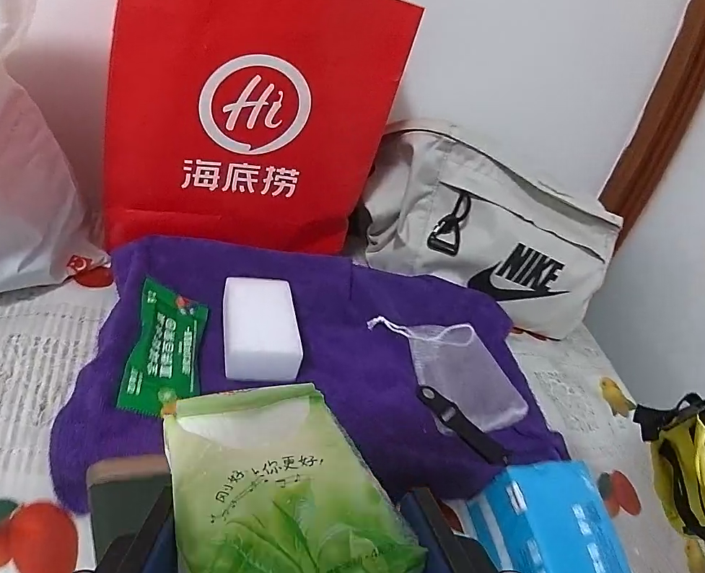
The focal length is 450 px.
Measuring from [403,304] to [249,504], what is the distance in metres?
0.32

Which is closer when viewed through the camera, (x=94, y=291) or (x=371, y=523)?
(x=371, y=523)

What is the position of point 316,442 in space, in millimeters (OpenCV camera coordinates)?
(-10, 43, 116)

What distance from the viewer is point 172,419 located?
4.42 inches

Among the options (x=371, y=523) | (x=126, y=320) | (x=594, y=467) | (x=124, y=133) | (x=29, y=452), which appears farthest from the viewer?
(x=594, y=467)

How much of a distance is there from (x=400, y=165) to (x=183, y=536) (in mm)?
404

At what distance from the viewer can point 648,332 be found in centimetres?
62.1

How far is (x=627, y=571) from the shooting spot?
0.696 ft

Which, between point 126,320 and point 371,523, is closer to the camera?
point 371,523

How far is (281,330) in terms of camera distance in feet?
1.00

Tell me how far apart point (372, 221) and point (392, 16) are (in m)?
0.20

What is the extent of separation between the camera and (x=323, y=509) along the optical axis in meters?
0.10

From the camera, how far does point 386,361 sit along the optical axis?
36.4 centimetres

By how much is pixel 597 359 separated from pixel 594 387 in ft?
0.25

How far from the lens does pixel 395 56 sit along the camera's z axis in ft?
1.08

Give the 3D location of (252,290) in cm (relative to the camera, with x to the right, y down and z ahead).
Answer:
(-7.4, 0.2, 32.6)

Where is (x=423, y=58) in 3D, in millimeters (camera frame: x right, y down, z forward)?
(87, -264, 457)

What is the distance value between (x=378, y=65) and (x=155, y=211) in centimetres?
22.1

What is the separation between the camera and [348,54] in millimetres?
316

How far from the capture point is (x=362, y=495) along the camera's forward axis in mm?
103

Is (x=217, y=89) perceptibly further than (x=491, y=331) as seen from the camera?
No

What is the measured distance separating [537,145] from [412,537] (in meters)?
0.61

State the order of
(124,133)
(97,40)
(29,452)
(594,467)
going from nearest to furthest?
1. (29,452)
2. (124,133)
3. (97,40)
4. (594,467)
